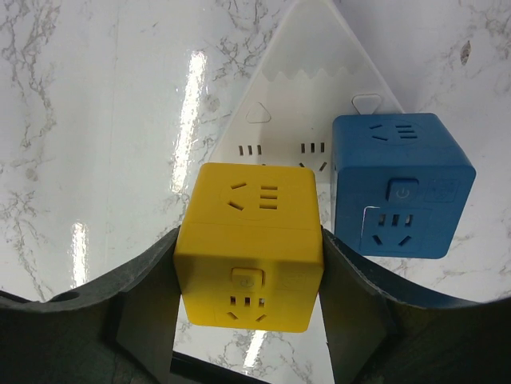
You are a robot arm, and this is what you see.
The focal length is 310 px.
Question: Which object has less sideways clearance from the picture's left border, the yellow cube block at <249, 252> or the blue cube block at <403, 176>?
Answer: The yellow cube block.

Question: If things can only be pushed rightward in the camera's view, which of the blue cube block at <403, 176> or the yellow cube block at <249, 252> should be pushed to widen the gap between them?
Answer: The blue cube block.

